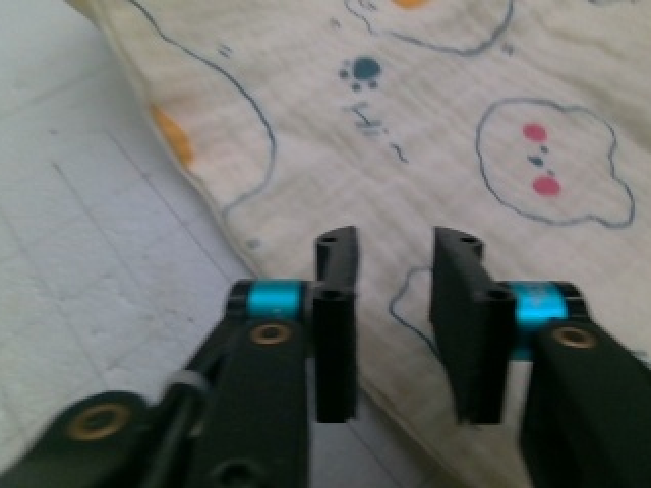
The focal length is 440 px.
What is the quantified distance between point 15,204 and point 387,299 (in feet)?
0.391

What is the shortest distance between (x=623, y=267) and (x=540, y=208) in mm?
26

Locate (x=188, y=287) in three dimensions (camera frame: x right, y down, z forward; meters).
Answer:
(-0.038, 0.012, 0.126)

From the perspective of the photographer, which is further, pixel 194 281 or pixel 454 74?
pixel 454 74

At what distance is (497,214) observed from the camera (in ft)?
0.393

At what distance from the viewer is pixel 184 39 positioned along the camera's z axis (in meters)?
0.167

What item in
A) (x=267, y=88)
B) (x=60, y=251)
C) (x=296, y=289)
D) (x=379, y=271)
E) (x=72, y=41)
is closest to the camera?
(x=296, y=289)

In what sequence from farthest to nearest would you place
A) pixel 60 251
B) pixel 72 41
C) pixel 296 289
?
1. pixel 72 41
2. pixel 60 251
3. pixel 296 289

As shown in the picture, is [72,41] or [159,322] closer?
[159,322]

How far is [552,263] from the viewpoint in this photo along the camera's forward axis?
0.109 metres

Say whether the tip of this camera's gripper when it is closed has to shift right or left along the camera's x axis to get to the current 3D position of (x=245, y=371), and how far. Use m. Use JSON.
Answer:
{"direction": "left", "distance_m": 0.028}

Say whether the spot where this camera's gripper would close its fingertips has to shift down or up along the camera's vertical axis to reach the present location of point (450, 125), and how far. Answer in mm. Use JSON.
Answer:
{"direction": "up", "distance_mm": 47}

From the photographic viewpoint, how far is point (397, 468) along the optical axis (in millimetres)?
101

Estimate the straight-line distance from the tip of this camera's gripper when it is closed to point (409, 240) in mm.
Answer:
10

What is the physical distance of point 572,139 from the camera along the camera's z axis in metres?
0.140

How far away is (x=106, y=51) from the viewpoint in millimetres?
175

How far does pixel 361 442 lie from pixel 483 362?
0.151 feet

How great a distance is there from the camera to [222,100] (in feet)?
0.500

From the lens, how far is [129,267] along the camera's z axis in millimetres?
129

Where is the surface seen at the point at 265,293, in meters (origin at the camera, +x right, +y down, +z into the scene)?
(-0.011, 0.009, 0.081)

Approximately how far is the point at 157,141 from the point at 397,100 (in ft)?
0.270

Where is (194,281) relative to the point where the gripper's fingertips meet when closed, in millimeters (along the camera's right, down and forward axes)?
(-53, 3, 14)

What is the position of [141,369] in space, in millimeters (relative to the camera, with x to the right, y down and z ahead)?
(-47, 32, 115)

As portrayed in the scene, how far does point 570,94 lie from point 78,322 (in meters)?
0.176

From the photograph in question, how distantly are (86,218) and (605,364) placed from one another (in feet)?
0.454

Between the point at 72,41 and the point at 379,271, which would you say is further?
the point at 72,41

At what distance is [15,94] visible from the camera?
16.5 cm
